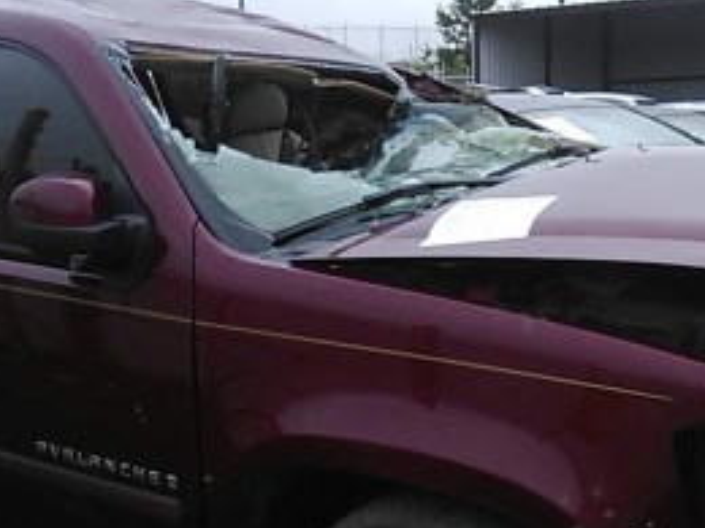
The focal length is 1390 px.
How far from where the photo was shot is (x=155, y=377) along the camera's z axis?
311 centimetres

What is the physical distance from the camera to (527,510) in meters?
2.54

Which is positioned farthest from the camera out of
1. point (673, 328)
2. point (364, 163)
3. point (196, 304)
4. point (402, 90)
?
point (402, 90)

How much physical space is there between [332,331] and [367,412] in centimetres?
18

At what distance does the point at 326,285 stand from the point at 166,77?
952mm

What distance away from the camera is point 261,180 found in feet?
11.0

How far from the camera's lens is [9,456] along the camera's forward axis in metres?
3.50

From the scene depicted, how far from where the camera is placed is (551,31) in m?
35.7

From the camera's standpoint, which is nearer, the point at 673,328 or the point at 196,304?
the point at 673,328

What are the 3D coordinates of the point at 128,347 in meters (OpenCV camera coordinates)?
(-0.51, 0.19, 3.15)

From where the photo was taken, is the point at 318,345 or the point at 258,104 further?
the point at 258,104

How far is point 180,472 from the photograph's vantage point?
3.11 meters

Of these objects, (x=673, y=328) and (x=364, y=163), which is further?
(x=364, y=163)

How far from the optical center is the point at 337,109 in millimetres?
4025

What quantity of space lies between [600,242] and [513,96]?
25.2 feet

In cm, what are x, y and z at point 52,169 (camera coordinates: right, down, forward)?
(-74, -23, 344)

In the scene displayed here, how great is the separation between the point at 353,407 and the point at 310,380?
5.0 inches

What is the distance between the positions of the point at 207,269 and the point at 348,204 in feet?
1.45

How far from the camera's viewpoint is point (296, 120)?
152 inches

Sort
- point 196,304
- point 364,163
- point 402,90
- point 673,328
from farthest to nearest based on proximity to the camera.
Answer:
point 402,90
point 364,163
point 196,304
point 673,328

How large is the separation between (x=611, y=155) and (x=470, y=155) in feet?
1.27

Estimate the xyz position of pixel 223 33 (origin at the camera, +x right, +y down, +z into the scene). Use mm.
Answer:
(-368, -652, 4033)

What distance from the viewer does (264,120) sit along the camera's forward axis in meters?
3.73
